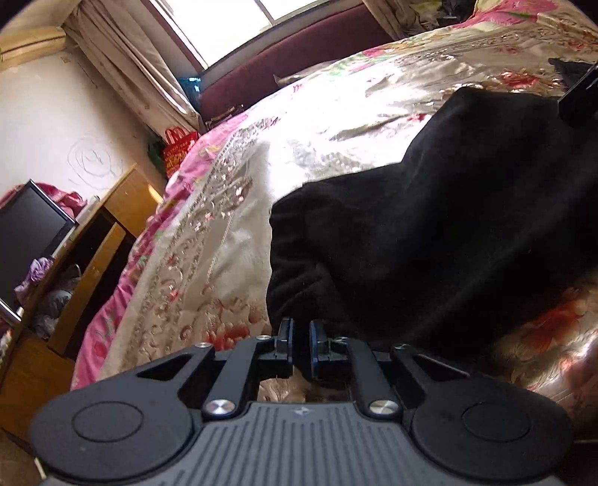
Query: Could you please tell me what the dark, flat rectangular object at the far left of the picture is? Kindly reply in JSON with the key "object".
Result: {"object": "screen"}
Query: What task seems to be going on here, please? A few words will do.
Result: Handling black fabric on a bed
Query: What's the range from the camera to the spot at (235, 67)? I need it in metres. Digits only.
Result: 1.79
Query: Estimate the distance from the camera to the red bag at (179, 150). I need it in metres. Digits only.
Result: 1.94
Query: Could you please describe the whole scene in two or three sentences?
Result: A black two-fingered gripper is in front of a bed covered with a shiny, floral-patterned spread with a pink border, on which a dark piece of fabric is lying. Behind the bed are a window, beige curtains and a maroon padded surface. On the left, a wooden piece of furniture holds a dark screen and some bunched-up cloth.
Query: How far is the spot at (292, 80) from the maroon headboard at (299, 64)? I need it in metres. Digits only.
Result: 0.22
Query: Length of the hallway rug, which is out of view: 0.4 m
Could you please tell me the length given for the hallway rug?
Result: The hallway rug's given length is 0.4 m.
